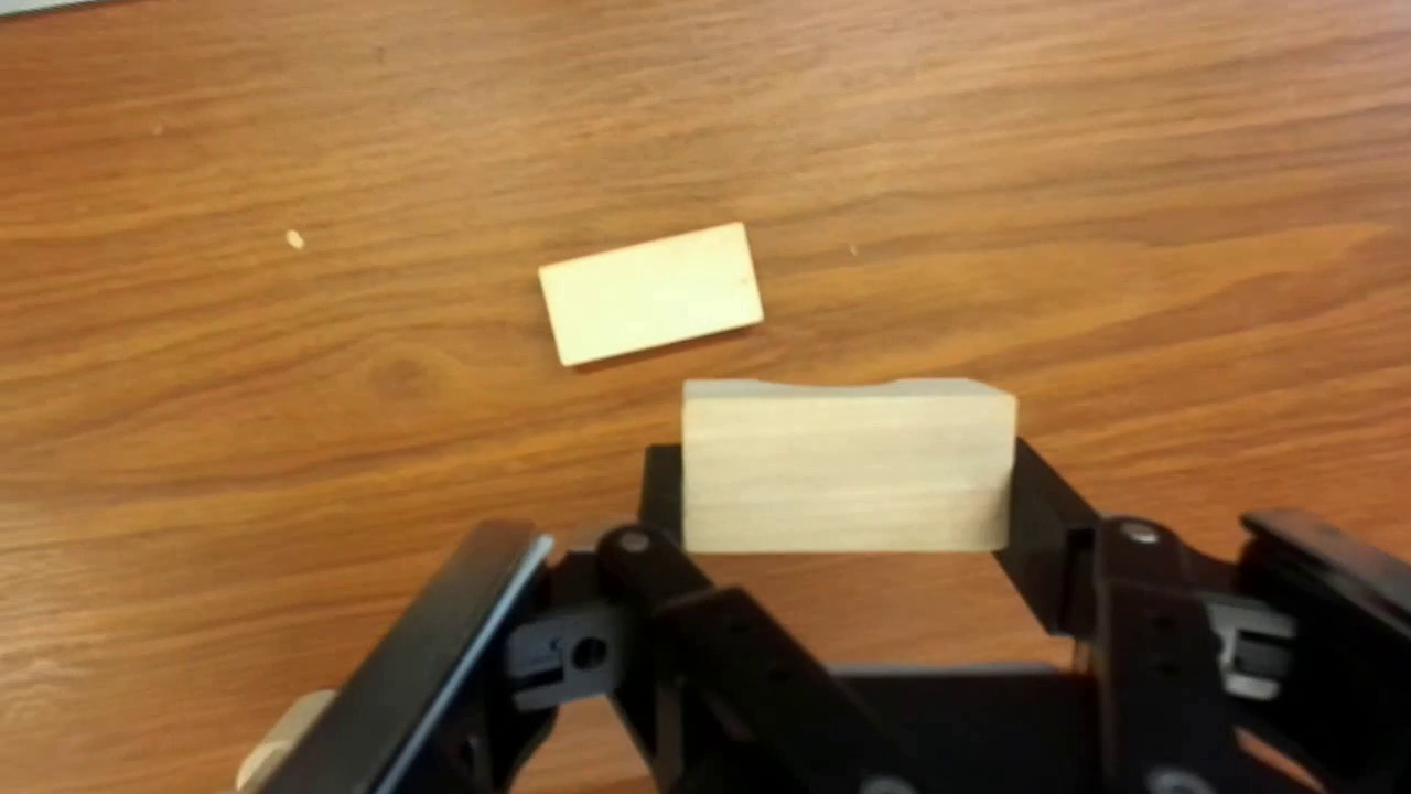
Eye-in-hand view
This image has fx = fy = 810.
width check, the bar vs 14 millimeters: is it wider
Yes.
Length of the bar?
60 millimeters.
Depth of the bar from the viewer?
232 millimeters.
